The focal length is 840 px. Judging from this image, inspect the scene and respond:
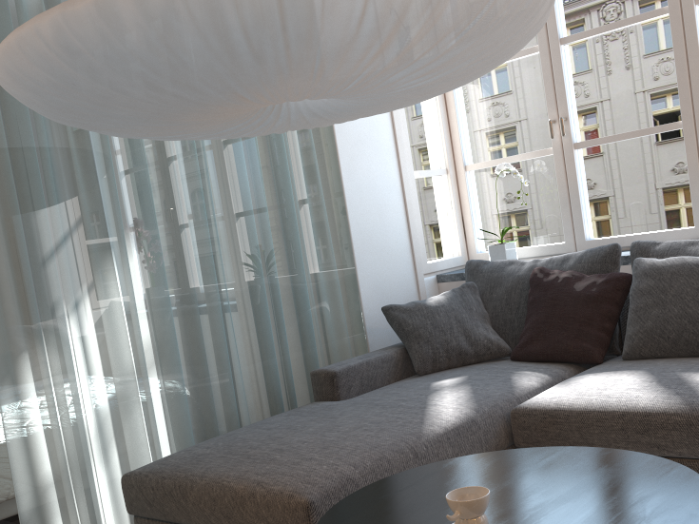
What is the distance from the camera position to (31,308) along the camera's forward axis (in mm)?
2961

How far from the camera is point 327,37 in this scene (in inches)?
69.5

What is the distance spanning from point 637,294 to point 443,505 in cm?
181

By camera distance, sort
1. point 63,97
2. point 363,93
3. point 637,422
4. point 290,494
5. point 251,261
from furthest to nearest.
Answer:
1. point 251,261
2. point 637,422
3. point 290,494
4. point 363,93
5. point 63,97

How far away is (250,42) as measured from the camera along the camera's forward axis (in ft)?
5.70

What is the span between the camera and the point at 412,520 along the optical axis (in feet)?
5.83

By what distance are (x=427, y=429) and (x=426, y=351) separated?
963 mm

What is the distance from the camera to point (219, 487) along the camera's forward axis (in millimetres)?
2559

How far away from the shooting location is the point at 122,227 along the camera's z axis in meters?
3.25

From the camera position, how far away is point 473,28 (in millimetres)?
1922

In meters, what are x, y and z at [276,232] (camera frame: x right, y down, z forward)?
(-0.33, -0.13, 3.81)

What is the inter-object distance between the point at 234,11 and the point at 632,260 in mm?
2427

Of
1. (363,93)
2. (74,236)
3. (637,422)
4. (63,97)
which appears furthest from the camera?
(74,236)

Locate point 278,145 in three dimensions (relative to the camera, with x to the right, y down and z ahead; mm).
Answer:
(-322, -524, 3867)

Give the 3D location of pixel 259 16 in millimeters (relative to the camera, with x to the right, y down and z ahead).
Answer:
(-175, -477, 1677)

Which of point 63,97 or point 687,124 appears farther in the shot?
point 687,124

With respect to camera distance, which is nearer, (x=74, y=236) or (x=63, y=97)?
(x=63, y=97)

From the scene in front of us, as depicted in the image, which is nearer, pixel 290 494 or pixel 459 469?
pixel 459 469

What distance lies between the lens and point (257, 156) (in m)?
3.77

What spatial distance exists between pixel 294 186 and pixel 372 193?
0.54 meters

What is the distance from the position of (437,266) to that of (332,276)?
82 centimetres

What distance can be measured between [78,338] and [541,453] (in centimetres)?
177

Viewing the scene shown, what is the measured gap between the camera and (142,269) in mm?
3293
